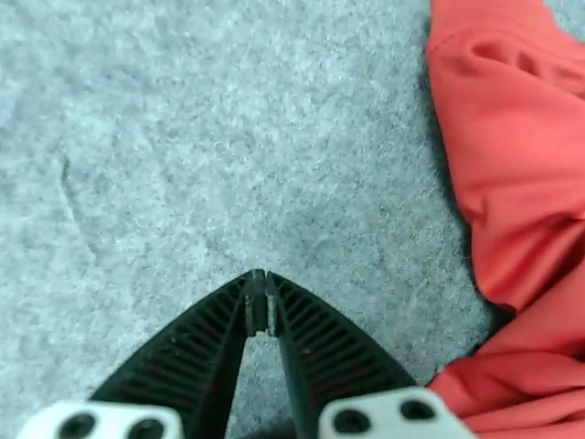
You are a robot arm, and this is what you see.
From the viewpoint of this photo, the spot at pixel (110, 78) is 14.0 cm away.
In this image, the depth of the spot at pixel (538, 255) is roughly 15.5 cm.
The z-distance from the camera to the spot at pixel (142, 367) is 8.9 cm.
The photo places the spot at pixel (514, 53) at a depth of 14.0 cm.
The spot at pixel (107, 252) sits 14.6 cm from the camera.
